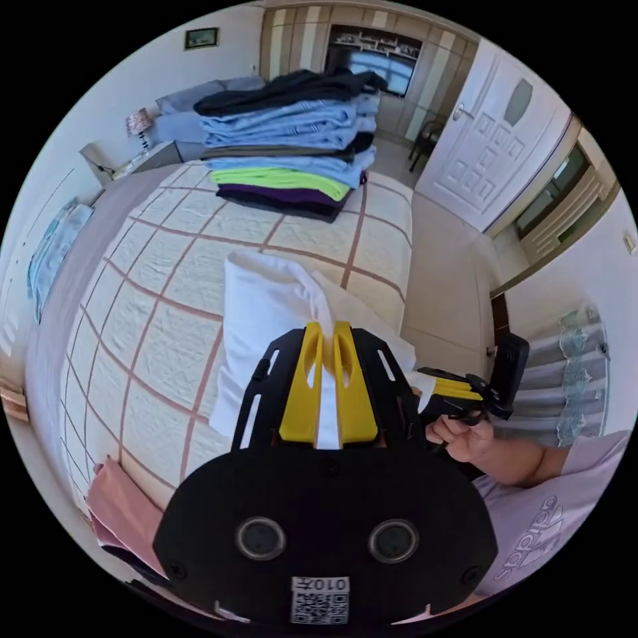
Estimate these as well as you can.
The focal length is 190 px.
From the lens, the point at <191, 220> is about 0.354 m away.
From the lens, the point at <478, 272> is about 1.124 m away.
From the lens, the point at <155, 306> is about 0.282 m away.
